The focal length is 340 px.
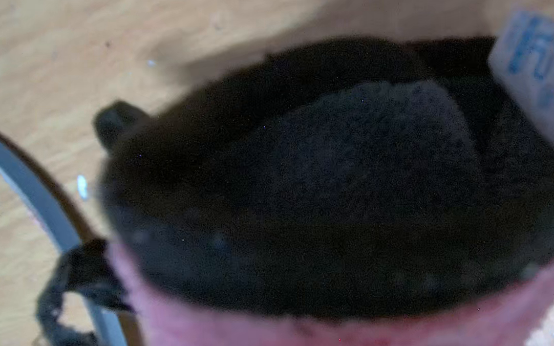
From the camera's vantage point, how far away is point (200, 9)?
0.12 meters

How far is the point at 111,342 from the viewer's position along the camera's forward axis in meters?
0.15

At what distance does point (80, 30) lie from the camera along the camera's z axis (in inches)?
5.53

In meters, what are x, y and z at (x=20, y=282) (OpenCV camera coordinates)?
(-0.110, 0.047, 0.175)

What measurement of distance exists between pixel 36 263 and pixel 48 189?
0.114 feet

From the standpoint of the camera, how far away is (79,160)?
5.92 inches

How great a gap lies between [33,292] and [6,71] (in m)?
0.09

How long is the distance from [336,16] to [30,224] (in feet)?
0.48

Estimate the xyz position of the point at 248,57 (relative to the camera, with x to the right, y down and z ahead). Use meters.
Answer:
(-0.007, -0.033, 0.118)

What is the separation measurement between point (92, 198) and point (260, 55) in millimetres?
86

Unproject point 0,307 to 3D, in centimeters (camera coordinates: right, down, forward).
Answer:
(-12.3, 6.0, 18.3)

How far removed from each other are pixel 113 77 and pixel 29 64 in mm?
35

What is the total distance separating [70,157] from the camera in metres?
0.15

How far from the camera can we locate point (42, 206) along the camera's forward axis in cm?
15.7

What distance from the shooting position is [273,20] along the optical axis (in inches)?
4.45

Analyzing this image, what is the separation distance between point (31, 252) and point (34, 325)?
0.04m

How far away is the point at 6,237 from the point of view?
0.17 metres

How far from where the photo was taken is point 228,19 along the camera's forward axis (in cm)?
11.9
